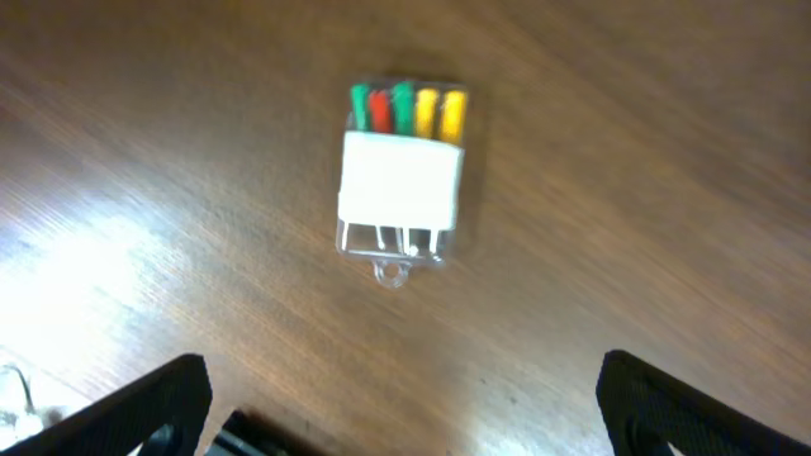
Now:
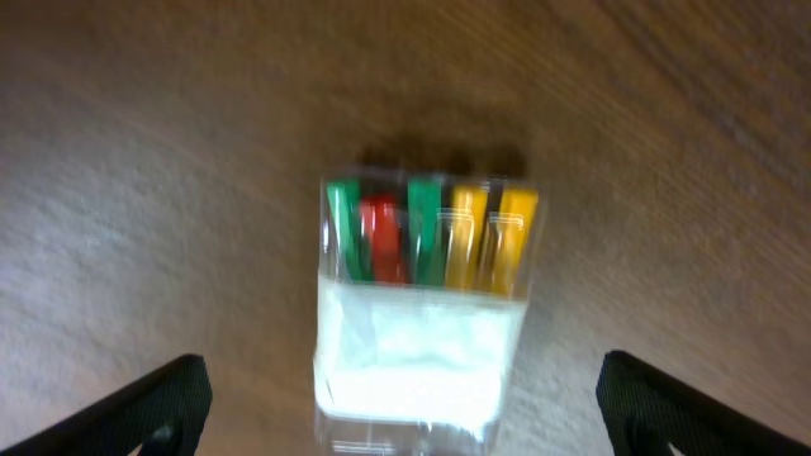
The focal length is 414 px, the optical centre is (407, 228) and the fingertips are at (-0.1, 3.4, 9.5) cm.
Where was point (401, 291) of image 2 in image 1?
[389, 137]
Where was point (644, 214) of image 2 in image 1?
[527, 114]
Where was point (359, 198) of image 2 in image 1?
[368, 92]
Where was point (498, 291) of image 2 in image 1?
[445, 141]
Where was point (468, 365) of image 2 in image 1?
[429, 182]
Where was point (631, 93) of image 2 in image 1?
[512, 45]
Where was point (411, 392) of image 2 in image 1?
[396, 200]
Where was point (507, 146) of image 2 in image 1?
[448, 74]
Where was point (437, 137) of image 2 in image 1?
[411, 68]
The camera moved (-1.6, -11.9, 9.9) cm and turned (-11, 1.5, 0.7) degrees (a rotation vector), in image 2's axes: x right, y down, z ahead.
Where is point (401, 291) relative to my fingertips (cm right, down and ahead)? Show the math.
Same point in image 1: (389, 137)
Lens distortion: small
With the camera's turn undone = (389, 137) rotated by (11, -1.5, -0.7) degrees = (375, 49)
Disparity in y = 49 - 291 = -242 px
Pixels from centre = 49 - 228 = -179 px
Depth = (focal length * move down - pixels from centre * move ahead) / disparity = (414 * (-11.9) - (-179) * 9.9) / (-242) = (-4926.6 - (-1772.1)) / (-242) = -3154.5 / (-242) = 13.0 cm
Right of the camera = (x - centre x) * depth / focal length = (401 - 407) * 13.0 / 414 = -0.2 cm
Down from the camera = (y - centre y) * depth / focal length = (291 - 228) * 13.0 / 414 = 2.0 cm
Offset = (right, down, depth) - fingertips = (-0.2, 2.0, 13.0) - (-0.1, 3.4, 9.5) = (-0.1, -1.4, 3.5) cm
Between the fingers? no
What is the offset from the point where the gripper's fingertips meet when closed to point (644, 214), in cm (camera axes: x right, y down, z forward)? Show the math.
Same point in image 1: (527, 114)
Lens distortion: small
With the camera's turn undone = (527, 114) rotated by (11, -1.5, -0.7) degrees = (522, 22)
Disparity in y = 22 - 214 = -192 px
Pixels from centre = 22 - 228 = -206 px
Depth = (focal length * move down - pixels from centre * move ahead) / disparity = (414 * (-11.9) - (-206) * 9.9) / (-192) = (-4926.6 - (-2039.4)) / (-192) = -2887.2 / (-192) = 15.0 cm
Right of the camera = (x - centre x) * depth / focal length = (644 - 407) * 15.0 / 414 = 8.6 cm
Down from the camera = (y - centre y) * depth / focal length = (214 - 228) * 15.0 / 414 = -0.5 cm
Offset = (right, down, depth) - fingertips = (8.6, -0.5, 15.0) - (-0.1, 3.4, 9.5) = (8.7, -3.9, 5.5) cm
Between the fingers? no
